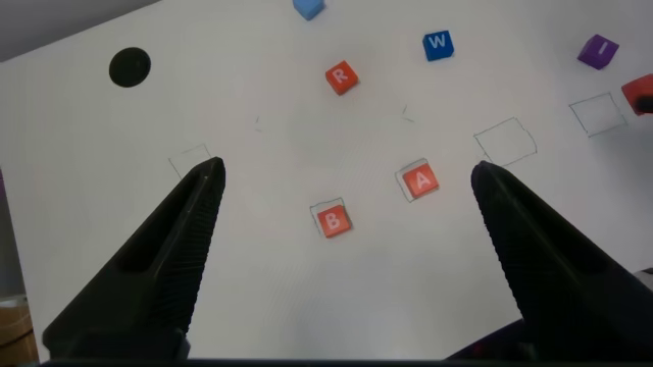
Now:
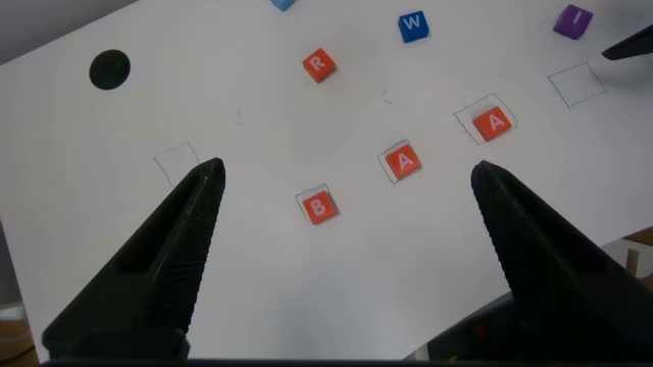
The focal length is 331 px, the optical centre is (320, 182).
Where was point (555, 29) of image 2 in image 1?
[580, 58]
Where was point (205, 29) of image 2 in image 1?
[228, 33]
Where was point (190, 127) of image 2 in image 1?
[207, 131]
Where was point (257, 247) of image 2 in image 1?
[268, 257]
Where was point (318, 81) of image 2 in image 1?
[340, 93]
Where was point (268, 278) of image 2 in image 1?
[277, 290]
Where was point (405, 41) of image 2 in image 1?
[429, 59]
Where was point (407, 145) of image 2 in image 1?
[425, 164]
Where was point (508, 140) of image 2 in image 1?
[527, 164]
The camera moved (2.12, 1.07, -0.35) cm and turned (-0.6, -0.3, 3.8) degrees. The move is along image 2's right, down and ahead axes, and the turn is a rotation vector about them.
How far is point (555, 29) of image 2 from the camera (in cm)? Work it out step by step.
In image 1: (580, 58)
Lens distortion: small
Corrected for the turn = (580, 58) rotated by (0.6, 0.3, -3.8) degrees = (575, 36)
Parallax in x = 575 - 555 = 20 px
Pixels from centre = 575 - 320 = 255 px
Depth = (focal length × move right - pixels from centre × move ahead) / parallax = (331 × 2.12 - 255 × (-0.35)) / 20 = (701.72 - (-89.25)) / 20 = 790.97 / 20 = 39.5 cm
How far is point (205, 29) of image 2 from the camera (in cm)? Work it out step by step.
In image 1: (228, 33)
Lens distortion: small
Corrected for the turn = (228, 33) rotated by (0.6, 0.3, -3.8) degrees = (220, 35)
Parallax in x = 220 - 205 = 15 px
Pixels from centre = 220 - 320 = -100 px
Depth = (focal length × move right - pixels from centre × move ahead) / parallax = (331 × 2.12 - (-100) × (-0.35)) / 15 = (701.72 - 35) / 15 = 666.72 / 15 = 44.4 cm
